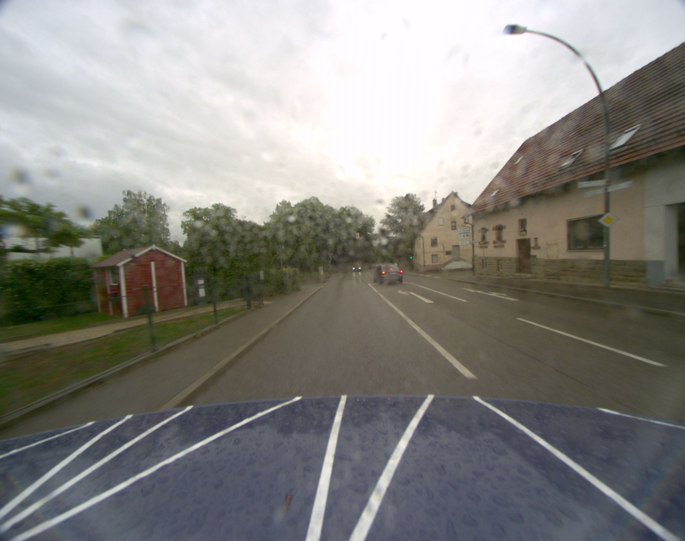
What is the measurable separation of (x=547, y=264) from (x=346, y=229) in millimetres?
44075

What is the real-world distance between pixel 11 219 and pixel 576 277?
18786mm

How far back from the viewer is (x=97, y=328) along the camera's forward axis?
23.8ft

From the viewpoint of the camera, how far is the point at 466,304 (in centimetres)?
979

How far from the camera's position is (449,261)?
36.4 m

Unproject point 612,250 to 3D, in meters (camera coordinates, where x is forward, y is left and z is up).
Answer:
(10.42, -11.08, 0.82)

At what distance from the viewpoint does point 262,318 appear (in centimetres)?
799

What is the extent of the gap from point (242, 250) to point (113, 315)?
4.60 meters

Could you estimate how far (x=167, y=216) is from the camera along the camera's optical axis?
4412cm

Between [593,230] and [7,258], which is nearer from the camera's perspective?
[7,258]

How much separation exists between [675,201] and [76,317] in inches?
823

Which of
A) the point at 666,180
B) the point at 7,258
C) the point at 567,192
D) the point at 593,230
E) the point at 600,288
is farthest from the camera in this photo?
the point at 593,230

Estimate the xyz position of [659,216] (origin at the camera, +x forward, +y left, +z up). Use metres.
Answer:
(8.78, -10.97, 1.87)

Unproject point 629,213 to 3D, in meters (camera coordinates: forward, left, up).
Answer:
(9.68, -10.96, 2.17)

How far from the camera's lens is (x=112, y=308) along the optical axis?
8.20 metres

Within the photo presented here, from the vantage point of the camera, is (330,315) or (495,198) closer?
(330,315)

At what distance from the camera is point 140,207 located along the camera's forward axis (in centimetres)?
4139

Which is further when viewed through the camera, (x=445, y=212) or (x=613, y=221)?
(x=445, y=212)

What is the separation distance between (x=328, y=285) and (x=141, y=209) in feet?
132

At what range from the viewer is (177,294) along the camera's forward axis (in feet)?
30.4

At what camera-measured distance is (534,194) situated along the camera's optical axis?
1378 cm

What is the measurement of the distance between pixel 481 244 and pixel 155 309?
21.3 meters

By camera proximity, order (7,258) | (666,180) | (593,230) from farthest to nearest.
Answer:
(593,230) > (666,180) > (7,258)
